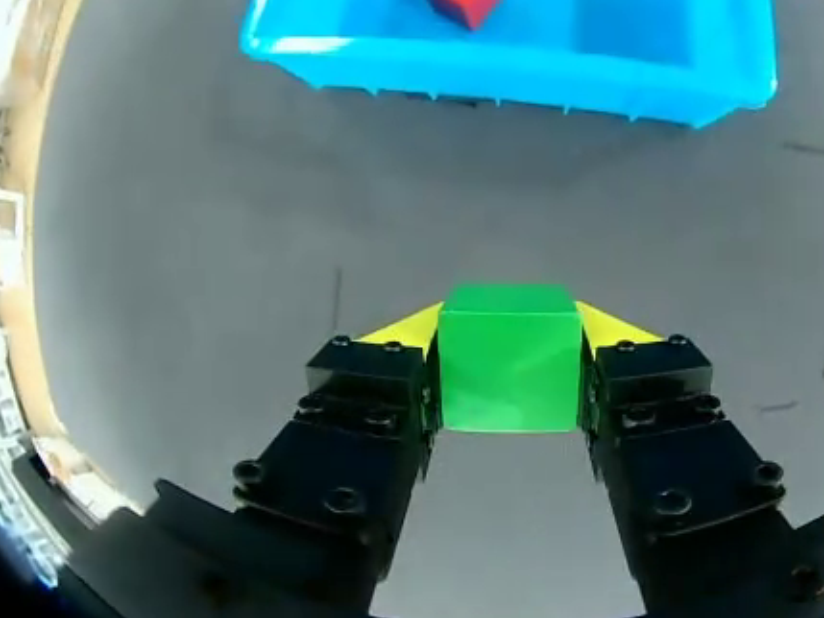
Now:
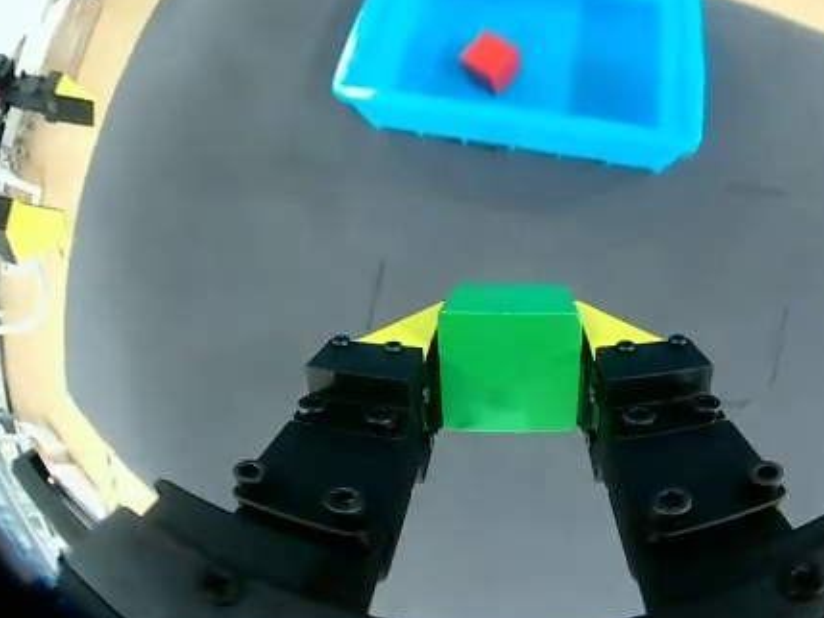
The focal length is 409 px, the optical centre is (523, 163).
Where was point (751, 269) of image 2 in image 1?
[806, 247]
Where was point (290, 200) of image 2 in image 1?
[223, 193]
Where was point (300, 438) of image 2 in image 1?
on the gripper
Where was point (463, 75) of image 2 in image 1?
[426, 6]
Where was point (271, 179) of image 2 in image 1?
[201, 168]
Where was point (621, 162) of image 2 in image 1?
[649, 115]
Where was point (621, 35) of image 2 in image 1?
out of view
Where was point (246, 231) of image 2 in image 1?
[181, 236]
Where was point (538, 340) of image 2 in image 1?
moved
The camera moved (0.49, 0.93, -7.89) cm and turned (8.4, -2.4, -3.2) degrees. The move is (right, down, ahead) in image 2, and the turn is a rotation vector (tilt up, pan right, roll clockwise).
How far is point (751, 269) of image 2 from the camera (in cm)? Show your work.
Same point in image 1: (806, 247)
Lens distortion: too large to triangulate
Depth by eye ~ 25.9 cm
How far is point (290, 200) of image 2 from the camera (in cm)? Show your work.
Same point in image 1: (223, 193)
Lens distortion: too large to triangulate
Depth by eye ~ 28.6 cm
